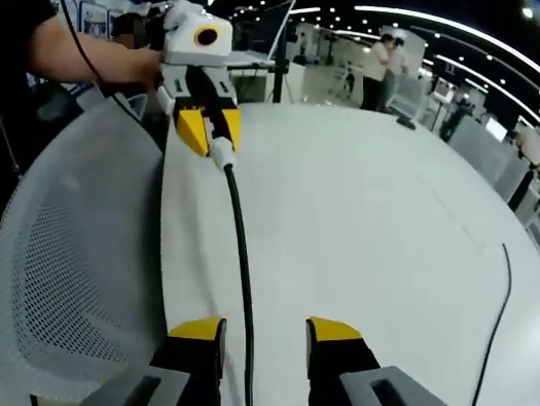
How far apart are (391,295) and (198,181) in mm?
348

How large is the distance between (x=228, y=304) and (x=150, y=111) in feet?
5.140

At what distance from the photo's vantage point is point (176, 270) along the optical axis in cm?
23.4

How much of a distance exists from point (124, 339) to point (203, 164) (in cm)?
33.1

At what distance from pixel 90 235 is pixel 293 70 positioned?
2247 millimetres

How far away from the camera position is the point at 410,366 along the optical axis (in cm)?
16.2

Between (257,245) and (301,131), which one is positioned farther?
(301,131)

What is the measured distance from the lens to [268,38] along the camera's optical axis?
1.936ft

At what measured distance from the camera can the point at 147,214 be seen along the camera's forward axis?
29.6cm

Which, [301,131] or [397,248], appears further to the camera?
[301,131]

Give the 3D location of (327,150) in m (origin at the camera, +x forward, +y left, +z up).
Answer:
(0.501, -0.139, 0.125)

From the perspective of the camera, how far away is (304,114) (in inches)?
26.94

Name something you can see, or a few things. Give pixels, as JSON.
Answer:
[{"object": "mesh chair", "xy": [64, 257]}]

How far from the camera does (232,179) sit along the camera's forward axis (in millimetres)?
176

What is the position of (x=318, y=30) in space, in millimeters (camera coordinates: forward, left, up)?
(4547, -1423, 4793)

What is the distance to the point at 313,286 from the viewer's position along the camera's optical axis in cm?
24.2

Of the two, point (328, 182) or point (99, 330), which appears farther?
point (328, 182)

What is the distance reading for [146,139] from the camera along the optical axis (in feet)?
1.248
